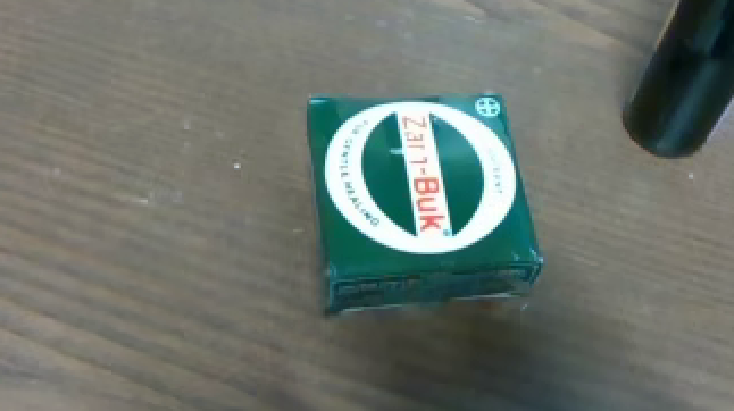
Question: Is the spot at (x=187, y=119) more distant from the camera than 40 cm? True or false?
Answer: false

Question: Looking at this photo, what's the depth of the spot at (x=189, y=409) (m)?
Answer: 0.202 m

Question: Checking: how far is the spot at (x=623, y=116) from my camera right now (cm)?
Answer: 27.0 cm

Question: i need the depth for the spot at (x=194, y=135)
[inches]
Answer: 10.0 in

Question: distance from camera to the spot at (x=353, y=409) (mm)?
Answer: 204 mm

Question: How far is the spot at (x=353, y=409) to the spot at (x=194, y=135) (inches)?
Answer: 4.2 in

